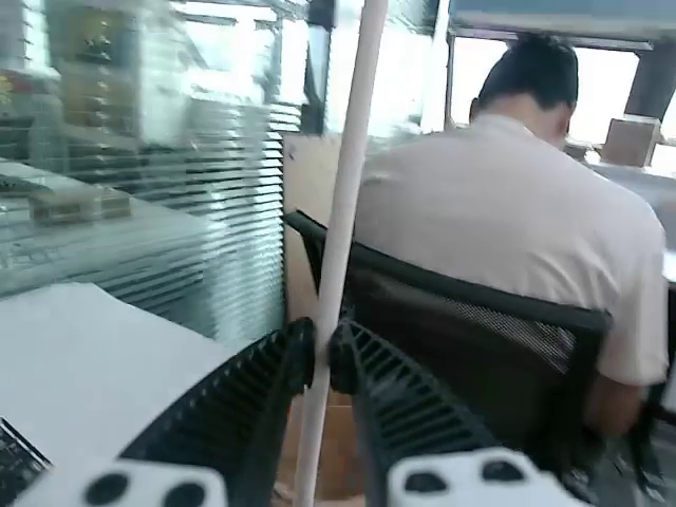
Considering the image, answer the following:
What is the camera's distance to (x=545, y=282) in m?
0.643

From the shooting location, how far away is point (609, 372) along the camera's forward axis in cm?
69.0

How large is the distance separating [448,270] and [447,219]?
7.5cm

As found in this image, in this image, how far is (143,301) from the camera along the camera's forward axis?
3.361 ft

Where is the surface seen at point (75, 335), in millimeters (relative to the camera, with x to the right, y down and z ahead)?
(-340, 116, 637)

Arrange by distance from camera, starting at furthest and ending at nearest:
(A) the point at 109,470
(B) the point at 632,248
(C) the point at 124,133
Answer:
(C) the point at 124,133
(B) the point at 632,248
(A) the point at 109,470

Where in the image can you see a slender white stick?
(344, 212)

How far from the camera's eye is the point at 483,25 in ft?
7.387

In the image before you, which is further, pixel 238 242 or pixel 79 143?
pixel 238 242

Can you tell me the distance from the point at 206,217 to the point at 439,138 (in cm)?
62.6

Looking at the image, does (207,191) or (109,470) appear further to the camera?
(207,191)

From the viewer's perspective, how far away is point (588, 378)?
0.647m

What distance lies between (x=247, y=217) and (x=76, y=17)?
0.586 metres

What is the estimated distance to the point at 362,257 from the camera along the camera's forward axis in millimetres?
700

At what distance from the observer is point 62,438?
1.513ft

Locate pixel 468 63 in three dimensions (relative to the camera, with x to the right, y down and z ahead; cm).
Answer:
(67.1, -90.4, 236.8)

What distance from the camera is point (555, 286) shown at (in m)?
0.643

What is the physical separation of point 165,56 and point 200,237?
15.63 inches
